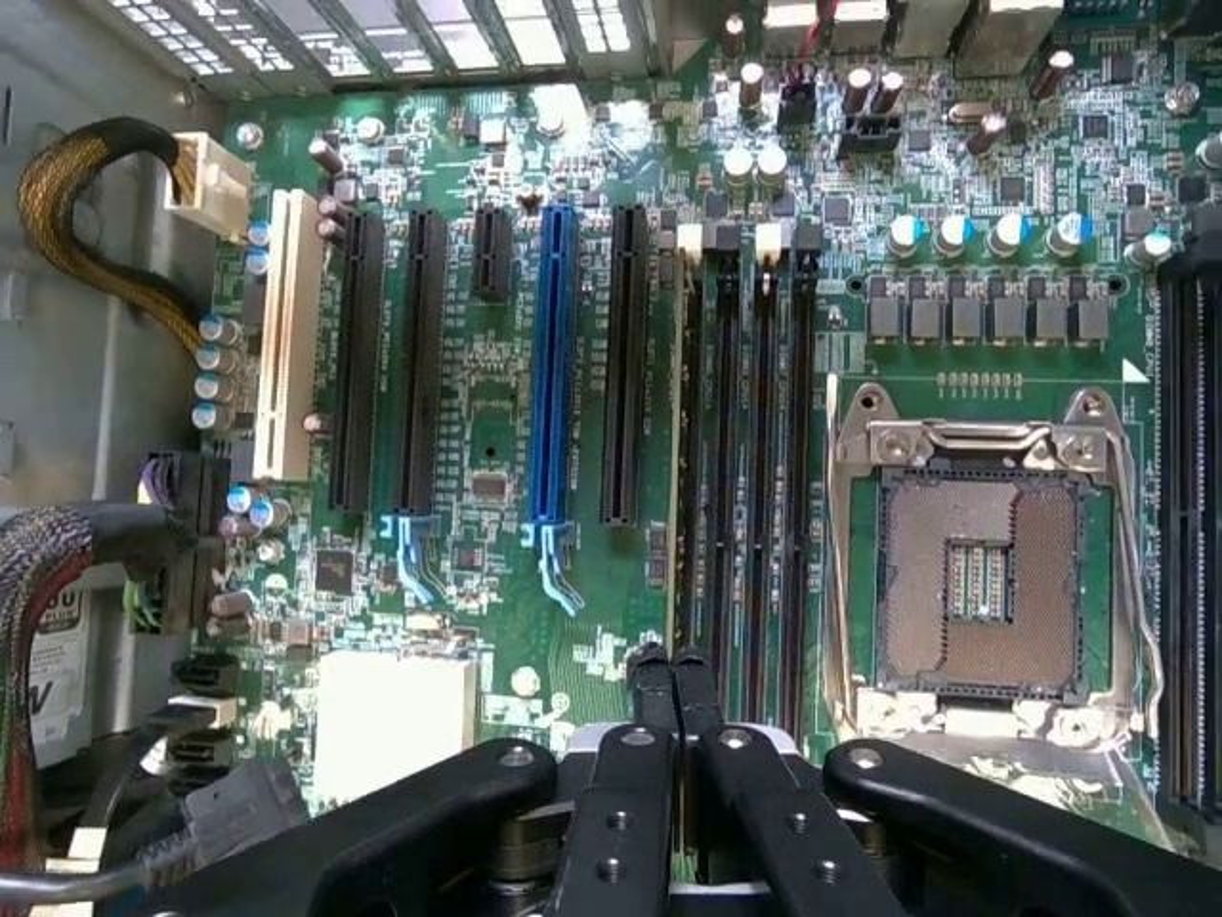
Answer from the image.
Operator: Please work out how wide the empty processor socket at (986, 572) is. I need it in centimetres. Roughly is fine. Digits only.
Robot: 5
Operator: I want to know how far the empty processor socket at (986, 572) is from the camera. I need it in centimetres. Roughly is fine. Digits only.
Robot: 20
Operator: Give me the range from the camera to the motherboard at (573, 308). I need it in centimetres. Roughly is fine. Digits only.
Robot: 22
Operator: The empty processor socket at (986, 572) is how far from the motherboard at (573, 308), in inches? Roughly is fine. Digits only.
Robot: 5
